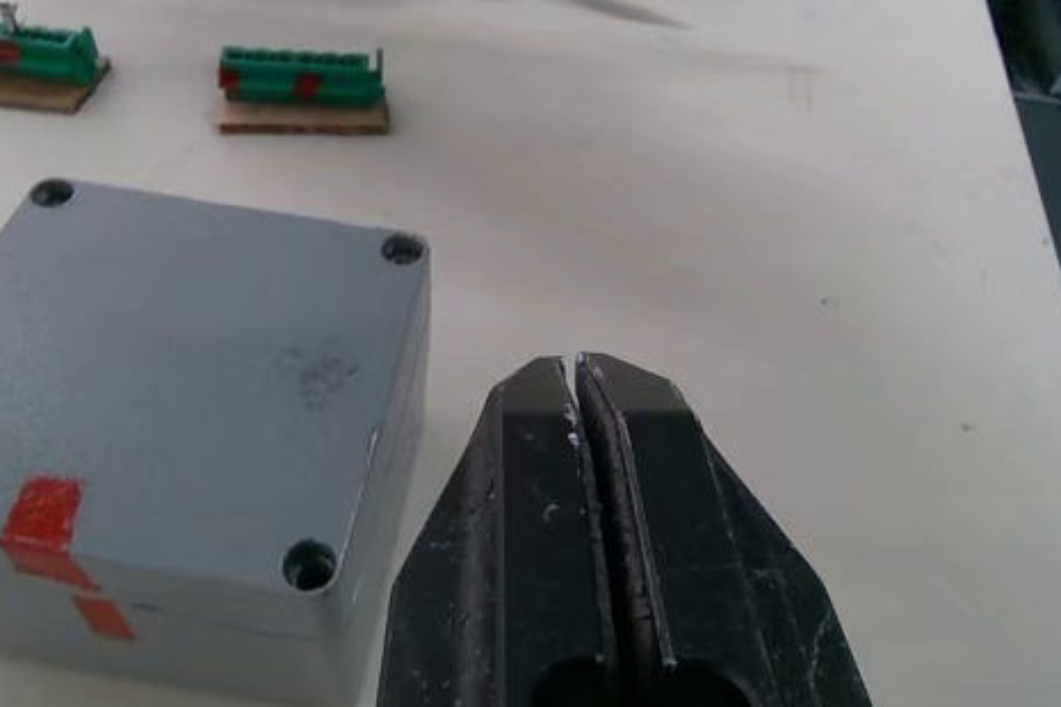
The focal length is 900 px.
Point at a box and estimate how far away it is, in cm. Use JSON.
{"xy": [133, 464], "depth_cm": 13.3}
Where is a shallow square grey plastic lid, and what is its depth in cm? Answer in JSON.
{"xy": [190, 359], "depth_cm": 14.6}
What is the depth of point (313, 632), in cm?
13.4
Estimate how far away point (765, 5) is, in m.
0.334
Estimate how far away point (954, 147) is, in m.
0.291
